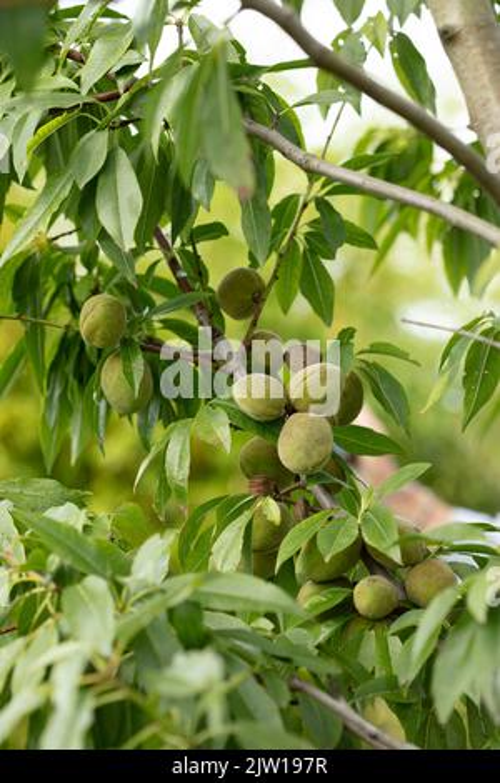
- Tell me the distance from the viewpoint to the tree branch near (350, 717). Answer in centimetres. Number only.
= 100.8
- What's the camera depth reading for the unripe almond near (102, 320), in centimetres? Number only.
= 137.8
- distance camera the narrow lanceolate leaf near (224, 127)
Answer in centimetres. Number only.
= 90.9
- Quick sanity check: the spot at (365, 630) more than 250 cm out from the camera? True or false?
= false
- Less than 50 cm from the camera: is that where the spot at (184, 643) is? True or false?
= false
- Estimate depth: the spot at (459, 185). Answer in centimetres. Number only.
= 170.6
